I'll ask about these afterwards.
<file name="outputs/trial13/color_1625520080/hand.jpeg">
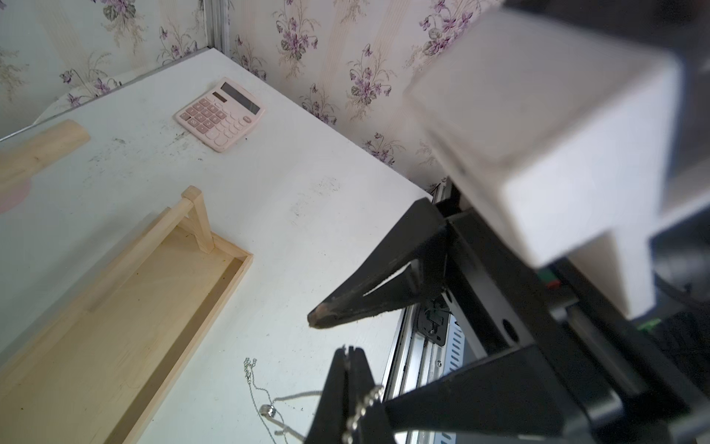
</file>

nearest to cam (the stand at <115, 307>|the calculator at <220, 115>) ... stand
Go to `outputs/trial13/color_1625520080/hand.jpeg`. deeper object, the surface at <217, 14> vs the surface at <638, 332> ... surface at <217, 14>
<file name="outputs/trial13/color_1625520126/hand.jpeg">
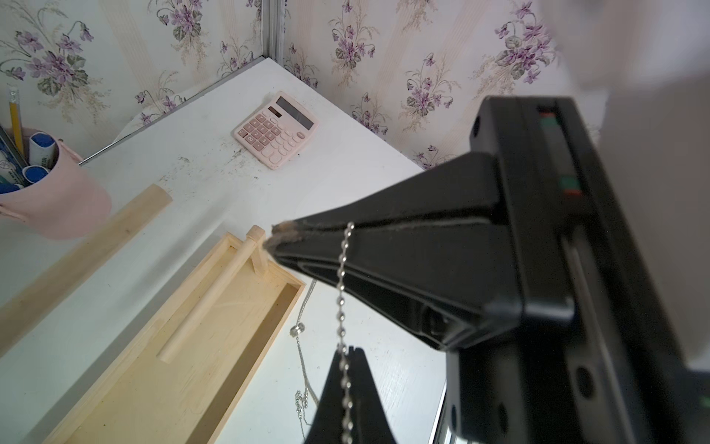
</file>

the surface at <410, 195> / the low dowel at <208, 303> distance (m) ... 0.253
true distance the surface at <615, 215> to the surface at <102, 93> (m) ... 0.627
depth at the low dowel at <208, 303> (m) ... 0.253
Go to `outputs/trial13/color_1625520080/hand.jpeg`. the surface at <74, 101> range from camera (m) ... 0.467
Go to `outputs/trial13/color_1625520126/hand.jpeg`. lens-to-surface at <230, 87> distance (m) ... 0.576
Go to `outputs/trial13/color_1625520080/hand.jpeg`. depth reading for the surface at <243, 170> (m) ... 0.515
